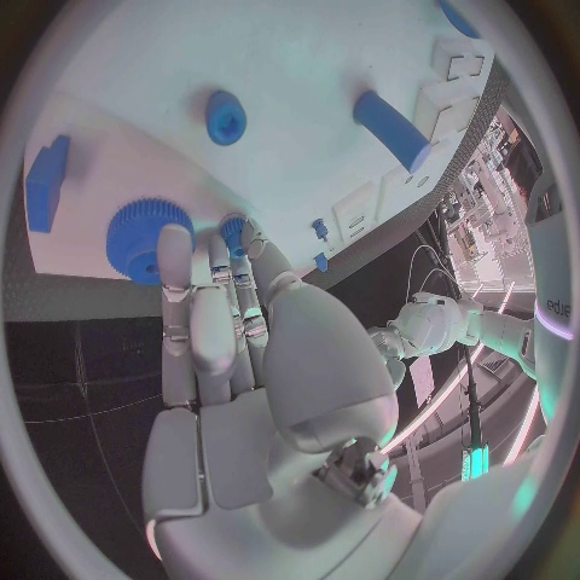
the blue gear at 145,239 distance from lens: 2.9 in
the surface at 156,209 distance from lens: 2.7 in
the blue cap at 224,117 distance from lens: 1.5 in
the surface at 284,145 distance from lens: 2.9 in
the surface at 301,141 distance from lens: 2.9 in
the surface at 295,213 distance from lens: 5.7 in
